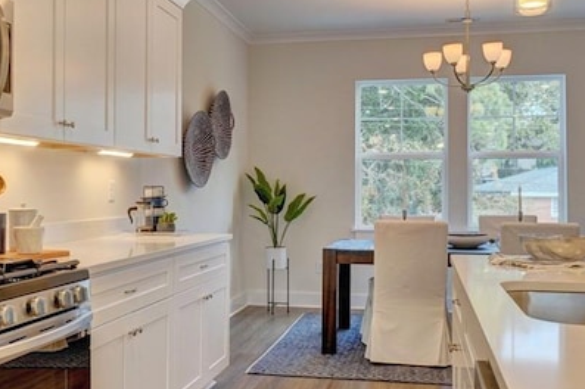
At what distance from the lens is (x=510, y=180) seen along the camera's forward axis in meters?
6.12

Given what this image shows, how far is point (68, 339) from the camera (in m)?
2.15

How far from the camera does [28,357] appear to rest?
195 centimetres

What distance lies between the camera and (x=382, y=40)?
623 centimetres

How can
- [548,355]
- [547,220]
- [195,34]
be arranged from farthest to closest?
[547,220], [195,34], [548,355]

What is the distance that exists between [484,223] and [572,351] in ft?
13.8

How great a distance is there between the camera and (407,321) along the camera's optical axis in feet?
13.9

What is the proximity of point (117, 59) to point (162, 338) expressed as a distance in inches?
52.8

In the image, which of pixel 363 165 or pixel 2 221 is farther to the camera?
pixel 363 165

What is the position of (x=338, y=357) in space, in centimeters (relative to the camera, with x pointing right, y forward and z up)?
(31, 450, -110)

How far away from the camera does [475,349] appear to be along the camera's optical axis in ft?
5.28

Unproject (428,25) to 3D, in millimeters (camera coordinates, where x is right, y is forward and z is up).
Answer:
(1229, 6024, 1533)

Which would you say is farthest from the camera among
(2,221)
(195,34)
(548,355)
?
(195,34)

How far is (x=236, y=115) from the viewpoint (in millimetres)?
6131

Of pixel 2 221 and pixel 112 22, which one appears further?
pixel 112 22

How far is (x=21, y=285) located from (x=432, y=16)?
4.61 metres

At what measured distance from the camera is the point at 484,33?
6.04m

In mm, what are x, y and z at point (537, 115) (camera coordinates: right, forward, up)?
(2224, 6084, 719)

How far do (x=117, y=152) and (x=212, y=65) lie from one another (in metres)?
2.19

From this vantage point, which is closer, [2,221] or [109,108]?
[2,221]

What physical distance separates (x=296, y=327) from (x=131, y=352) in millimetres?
2852

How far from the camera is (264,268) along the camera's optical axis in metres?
6.46

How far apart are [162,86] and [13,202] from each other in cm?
116
